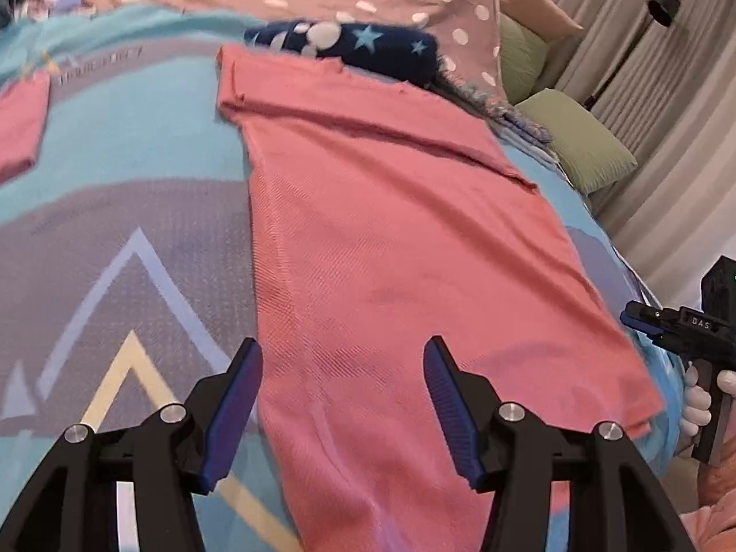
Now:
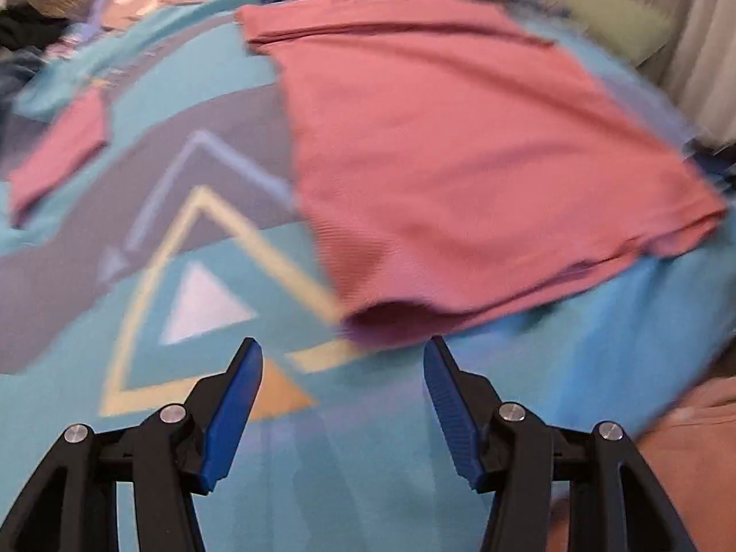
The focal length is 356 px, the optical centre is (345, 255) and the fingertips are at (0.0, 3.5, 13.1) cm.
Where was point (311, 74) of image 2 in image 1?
[286, 185]
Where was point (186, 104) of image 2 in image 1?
[133, 171]
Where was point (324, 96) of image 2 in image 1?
[295, 228]
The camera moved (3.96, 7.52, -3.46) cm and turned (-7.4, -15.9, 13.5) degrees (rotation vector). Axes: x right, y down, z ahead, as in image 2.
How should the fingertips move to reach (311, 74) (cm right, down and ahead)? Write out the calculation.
Same point in image 1: (286, 185)
Lens distortion: too large to triangulate
Estimated depth: about 25.4 cm
Right of the camera: about -2.7 cm
Down from the camera: about -14.3 cm
From the fingertips = (right, down, depth) - fingertips = (-2.7, -14.3, 25.4) - (0.0, 3.5, 13.1) = (-2.7, -17.8, 12.3) cm
Between the fingers? no
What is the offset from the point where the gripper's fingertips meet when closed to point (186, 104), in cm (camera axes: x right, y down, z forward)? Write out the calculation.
Same point in image 1: (133, 171)
Lens distortion: too large to triangulate
Estimated depth: about 27.1 cm
Right of the camera: about -14.1 cm
Down from the camera: about -13.3 cm
From the fingertips = (right, down, depth) - fingertips = (-14.1, -13.3, 27.1) - (0.0, 3.5, 13.1) = (-14.1, -16.8, 14.0) cm
Between the fingers? no
